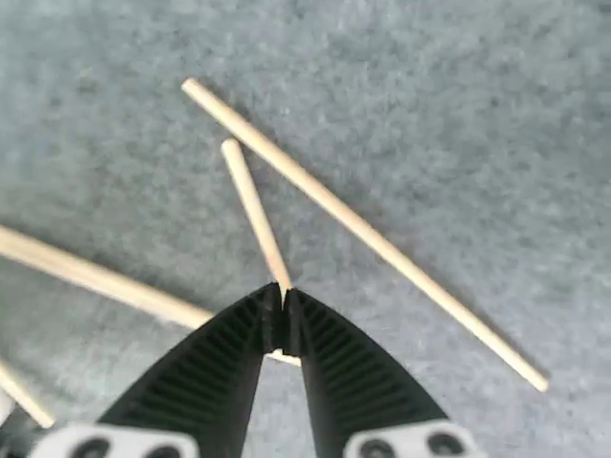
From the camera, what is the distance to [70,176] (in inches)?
6.43

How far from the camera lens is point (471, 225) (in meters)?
0.18

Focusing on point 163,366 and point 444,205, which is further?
point 444,205

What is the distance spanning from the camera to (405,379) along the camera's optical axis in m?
0.09

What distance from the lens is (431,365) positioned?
0.692 feet

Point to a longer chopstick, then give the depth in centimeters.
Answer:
(364, 230), 17.7 centimeters

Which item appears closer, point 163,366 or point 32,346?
point 163,366

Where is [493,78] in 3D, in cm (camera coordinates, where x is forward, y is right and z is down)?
(15.3, 6.7, -5.1)

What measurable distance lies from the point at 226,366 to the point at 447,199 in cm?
11.5

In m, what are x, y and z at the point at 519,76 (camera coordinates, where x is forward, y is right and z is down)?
(0.153, 0.077, -0.052)

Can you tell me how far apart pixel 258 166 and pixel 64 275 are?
3.81 inches

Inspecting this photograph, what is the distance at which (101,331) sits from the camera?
201mm

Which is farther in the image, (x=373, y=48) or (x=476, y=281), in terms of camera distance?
(x=476, y=281)

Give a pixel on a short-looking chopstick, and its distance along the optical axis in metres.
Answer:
(252,210), 0.173 metres

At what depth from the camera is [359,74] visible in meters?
0.15

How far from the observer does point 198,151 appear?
0.16 meters

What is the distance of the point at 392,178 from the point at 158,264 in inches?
4.03

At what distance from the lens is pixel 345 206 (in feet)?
0.57

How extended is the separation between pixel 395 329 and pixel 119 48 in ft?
0.52
